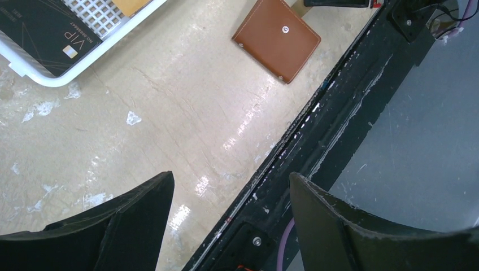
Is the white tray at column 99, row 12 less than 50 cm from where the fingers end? Yes
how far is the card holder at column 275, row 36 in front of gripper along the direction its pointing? Approx. 24.5 cm
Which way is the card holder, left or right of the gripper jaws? Right
